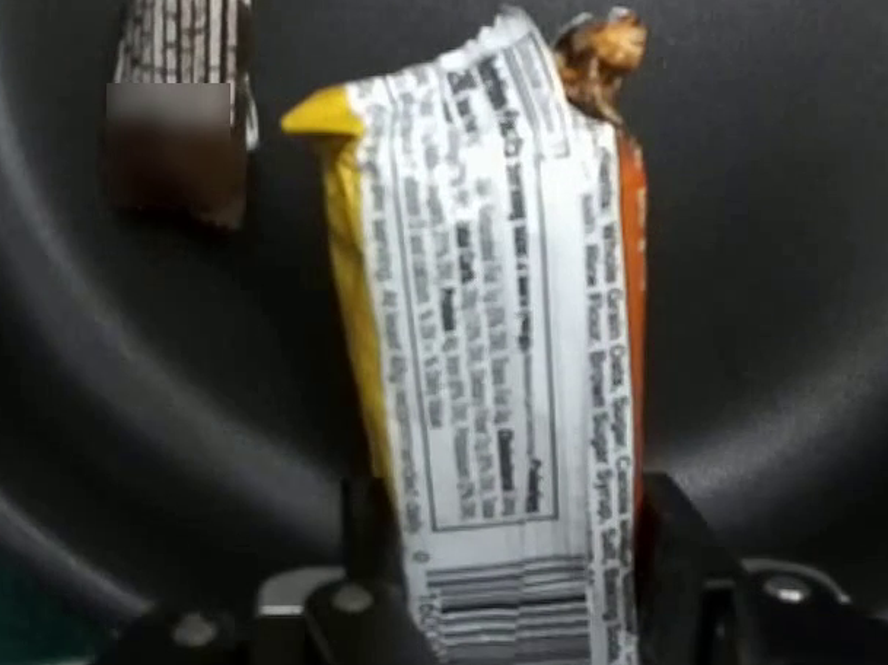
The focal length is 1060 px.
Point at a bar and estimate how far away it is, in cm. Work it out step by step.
Position in the image: (487, 309)
Opposite edges: (366, 426), (637, 355)
Span in pixels = sqrt((637 - 366)^2 + (426 - 355)^2) = 280 px
True span ≈ 4.0 cm
Distance from the camera = focal length * true span / span in pixels = 1060 * 4.0 / 280 = 15.1 cm
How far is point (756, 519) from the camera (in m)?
0.23
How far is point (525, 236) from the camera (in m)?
0.14
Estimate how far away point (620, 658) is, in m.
0.16
